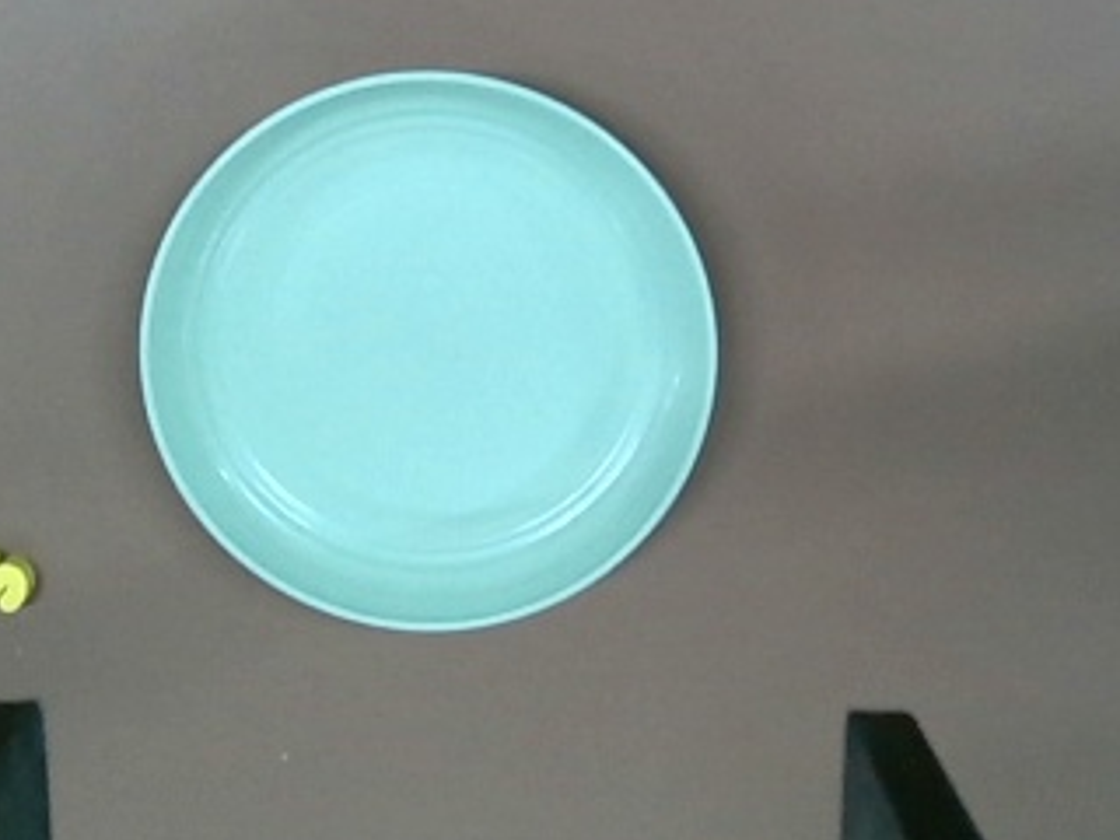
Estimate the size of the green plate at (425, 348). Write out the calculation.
True span ≈ 19.9 cm
Edges: (138, 353), (719, 353)
Span in pixels = 719 - 138 = 581 px
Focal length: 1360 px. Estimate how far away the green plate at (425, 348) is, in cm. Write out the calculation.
Depth = focal length · true span / span in pixels = 1360 · 19.9 / 581 = 46.6 cm
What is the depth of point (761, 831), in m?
0.528
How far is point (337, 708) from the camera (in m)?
0.518
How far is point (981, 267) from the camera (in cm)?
48.9
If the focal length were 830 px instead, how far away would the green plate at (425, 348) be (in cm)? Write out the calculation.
Depth = focal length · true span / span in pixels = 830 · 19.9 / 581 = 28.4 cm
